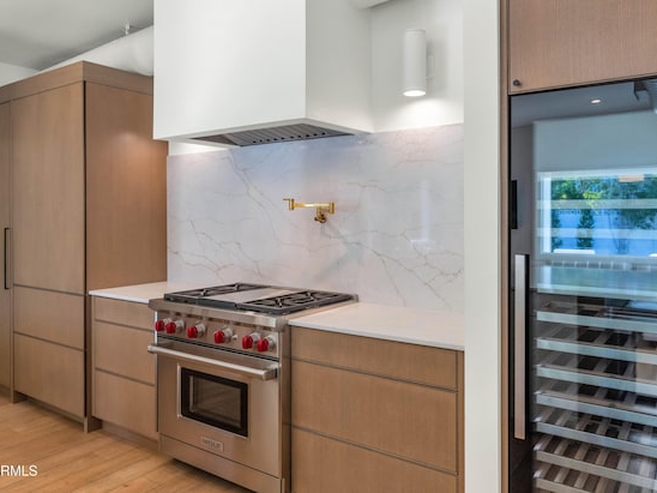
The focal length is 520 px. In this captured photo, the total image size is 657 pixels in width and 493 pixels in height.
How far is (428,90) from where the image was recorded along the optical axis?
2.56 metres

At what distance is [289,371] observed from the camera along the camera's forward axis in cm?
238

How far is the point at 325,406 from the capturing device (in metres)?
2.26

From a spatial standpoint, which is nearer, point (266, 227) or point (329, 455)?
point (329, 455)

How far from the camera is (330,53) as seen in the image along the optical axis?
249 centimetres

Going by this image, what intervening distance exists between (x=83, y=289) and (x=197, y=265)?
2.35 feet

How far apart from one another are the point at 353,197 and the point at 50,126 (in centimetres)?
213

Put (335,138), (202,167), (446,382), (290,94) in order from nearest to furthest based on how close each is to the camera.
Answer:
(446,382) → (290,94) → (335,138) → (202,167)

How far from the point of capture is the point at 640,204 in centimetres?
151

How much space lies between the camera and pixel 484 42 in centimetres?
172

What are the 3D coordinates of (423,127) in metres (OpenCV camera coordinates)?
(0.47, -0.59, 2.58)

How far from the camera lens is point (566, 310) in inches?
65.0

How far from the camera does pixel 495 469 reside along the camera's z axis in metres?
1.78

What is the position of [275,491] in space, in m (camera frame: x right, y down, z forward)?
(-0.24, 1.10, 2.37)

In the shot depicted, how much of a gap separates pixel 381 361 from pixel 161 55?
2117mm

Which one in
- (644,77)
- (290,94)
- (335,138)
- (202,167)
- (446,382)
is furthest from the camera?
(202,167)

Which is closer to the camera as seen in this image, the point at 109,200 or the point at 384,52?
the point at 384,52

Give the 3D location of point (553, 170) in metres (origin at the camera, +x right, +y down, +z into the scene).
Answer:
(0.71, -0.24, 1.65)

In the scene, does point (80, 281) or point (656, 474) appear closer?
point (656, 474)

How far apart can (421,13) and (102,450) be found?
2.99 meters

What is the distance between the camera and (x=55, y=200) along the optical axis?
3.45 meters

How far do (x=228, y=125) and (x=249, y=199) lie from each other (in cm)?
72

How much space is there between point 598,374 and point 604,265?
0.34m
